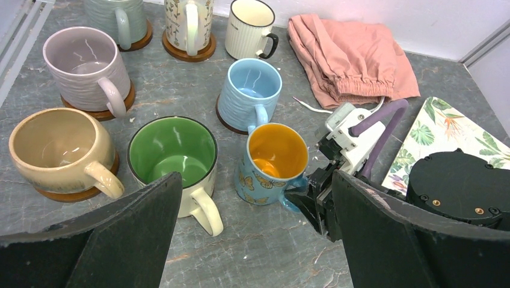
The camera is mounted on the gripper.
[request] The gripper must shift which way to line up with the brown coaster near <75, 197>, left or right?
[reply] left
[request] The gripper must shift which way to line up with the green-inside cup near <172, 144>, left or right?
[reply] left
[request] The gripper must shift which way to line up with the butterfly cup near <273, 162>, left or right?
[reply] right
